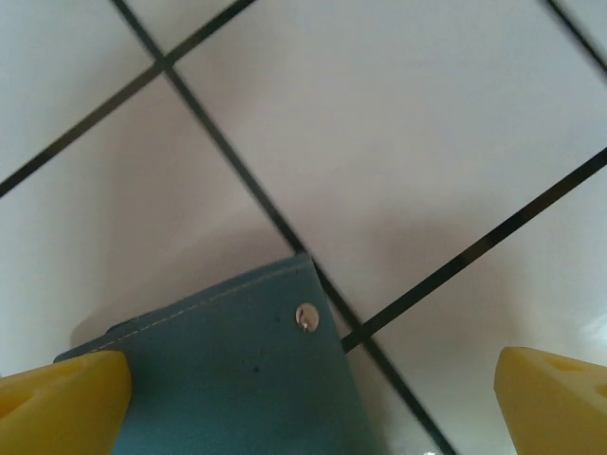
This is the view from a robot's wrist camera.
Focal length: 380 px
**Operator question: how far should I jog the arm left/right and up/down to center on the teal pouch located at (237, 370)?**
left: 0.019 metres and down: 0.001 metres

